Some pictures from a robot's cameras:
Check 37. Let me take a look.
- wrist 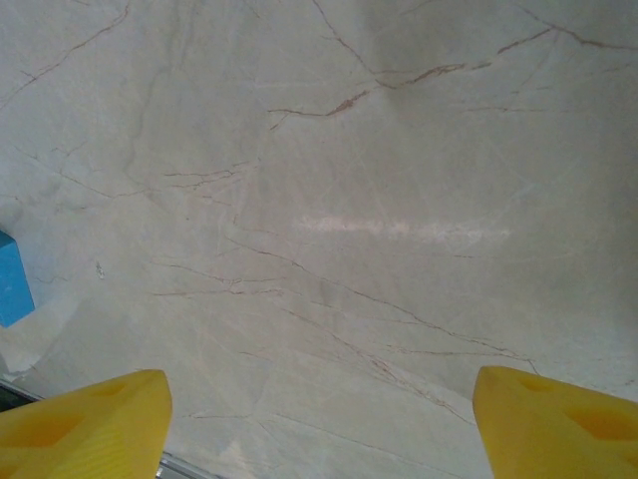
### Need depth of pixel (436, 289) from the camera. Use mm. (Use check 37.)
About 115 millimeters.

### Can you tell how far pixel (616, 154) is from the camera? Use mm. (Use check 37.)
About 80 millimeters.

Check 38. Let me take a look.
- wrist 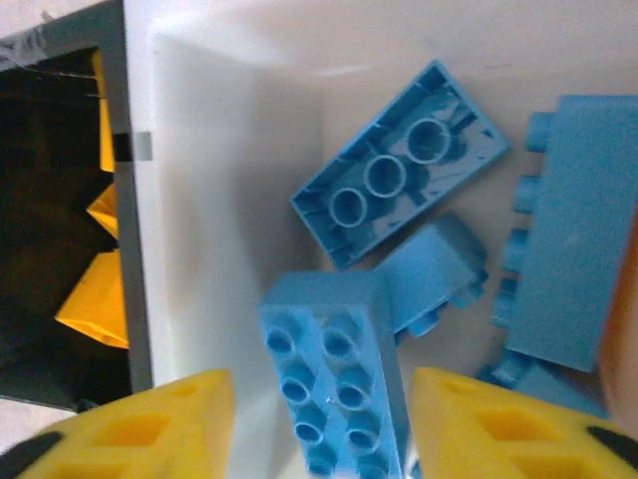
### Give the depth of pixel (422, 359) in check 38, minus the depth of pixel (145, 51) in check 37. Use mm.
32 millimeters.

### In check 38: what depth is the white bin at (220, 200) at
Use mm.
About 109 millimeters.

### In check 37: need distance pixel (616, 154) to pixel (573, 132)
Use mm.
About 9 millimeters.

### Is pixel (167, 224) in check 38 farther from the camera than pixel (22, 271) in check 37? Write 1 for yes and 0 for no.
0

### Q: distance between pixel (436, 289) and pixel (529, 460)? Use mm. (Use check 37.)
About 51 millimeters.

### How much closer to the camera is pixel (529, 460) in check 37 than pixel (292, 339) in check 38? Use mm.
30 millimeters.

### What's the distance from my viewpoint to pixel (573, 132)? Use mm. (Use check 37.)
About 81 millimeters.

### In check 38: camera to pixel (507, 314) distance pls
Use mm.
About 103 millimeters.

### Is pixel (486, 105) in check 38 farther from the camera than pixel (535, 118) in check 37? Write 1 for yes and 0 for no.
1

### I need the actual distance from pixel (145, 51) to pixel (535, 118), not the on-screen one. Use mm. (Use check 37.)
About 110 millimeters.

